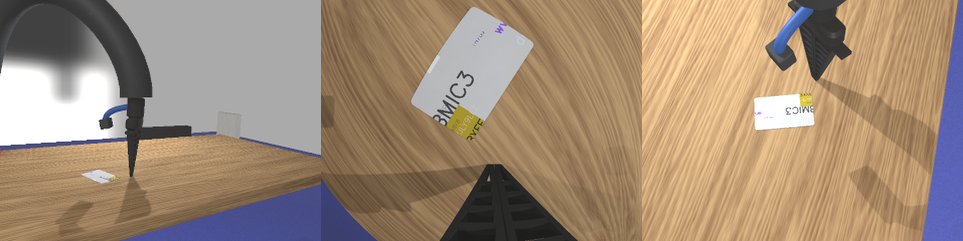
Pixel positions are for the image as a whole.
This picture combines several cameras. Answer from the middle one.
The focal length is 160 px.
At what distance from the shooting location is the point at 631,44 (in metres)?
0.105

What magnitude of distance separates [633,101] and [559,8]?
11.9 cm

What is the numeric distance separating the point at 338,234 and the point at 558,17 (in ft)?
9.160

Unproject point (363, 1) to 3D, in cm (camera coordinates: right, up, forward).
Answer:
(-10.9, 11.0, 9.4)

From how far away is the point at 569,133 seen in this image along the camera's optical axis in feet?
0.393

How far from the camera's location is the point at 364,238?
1184 mm

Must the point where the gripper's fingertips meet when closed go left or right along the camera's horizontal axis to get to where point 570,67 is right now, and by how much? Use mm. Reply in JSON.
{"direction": "right", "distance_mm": 59}

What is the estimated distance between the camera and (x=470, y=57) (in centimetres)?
10.7

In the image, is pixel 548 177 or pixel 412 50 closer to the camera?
pixel 412 50

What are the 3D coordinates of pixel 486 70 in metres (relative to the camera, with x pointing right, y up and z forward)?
(0.003, 0.034, 0.109)

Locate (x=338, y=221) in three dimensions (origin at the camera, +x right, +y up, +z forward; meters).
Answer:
(-1.720, -1.208, 1.150)

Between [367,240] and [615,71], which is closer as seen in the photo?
[615,71]

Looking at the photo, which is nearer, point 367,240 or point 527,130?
point 527,130

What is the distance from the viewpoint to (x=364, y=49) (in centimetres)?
10.4

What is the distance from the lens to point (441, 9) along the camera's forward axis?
0.101 m

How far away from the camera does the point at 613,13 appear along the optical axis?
0.326 ft

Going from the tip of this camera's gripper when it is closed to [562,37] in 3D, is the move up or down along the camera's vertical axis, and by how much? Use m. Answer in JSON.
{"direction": "up", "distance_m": 0.101}

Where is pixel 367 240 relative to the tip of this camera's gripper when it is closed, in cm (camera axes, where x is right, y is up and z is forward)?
(-132.8, -134.7, 106.8)

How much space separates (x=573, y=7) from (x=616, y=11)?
61 mm

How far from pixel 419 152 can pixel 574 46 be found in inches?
5.87

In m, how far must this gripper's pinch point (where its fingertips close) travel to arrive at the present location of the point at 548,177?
0.050

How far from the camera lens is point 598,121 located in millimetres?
119

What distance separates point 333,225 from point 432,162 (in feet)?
8.247

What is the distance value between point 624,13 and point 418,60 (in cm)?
21.0

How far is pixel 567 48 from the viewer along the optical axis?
0.352 ft
